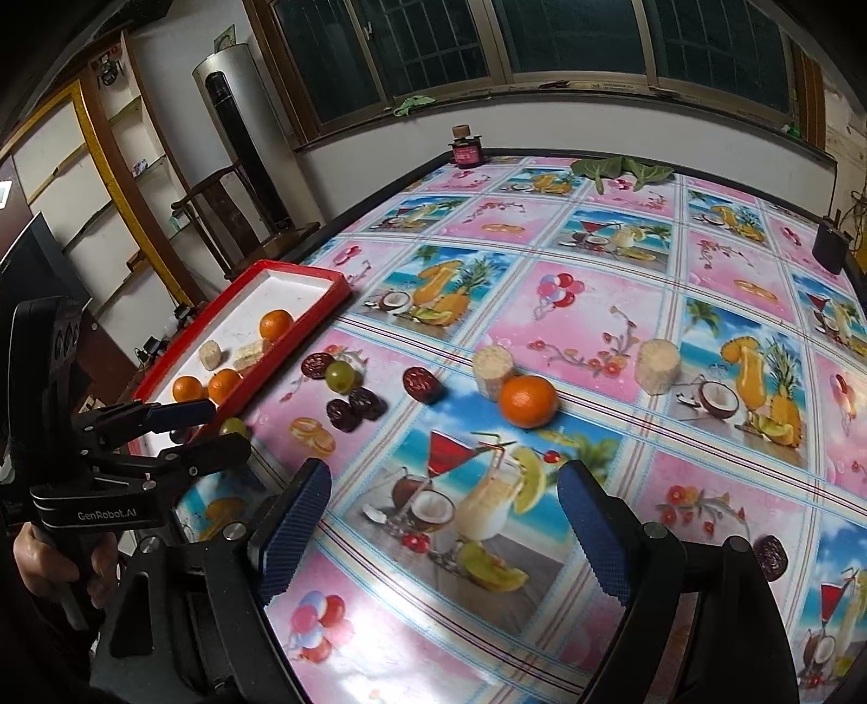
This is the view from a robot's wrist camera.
Which side of the orange @ x=528, y=399 is the inner side, facing the green grape @ x=338, y=375, in the image, left or right?
A) left
B) right
Answer:
A) left
Taking x as the pixel column, increasing rightward, which object would argmax over x return: the green grape @ x=338, y=375 or the orange @ x=528, y=399?
A) the orange
B) the green grape
Answer:
A) the orange
